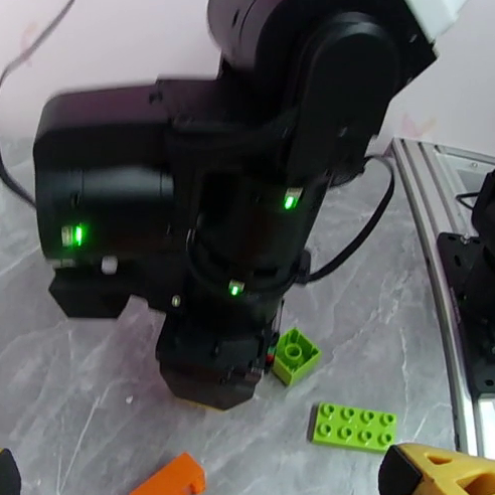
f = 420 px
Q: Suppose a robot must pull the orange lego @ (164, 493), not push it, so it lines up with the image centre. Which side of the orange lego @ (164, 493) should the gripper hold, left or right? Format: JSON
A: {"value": "right"}
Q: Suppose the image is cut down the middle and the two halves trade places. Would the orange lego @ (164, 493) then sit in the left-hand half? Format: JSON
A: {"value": "no"}
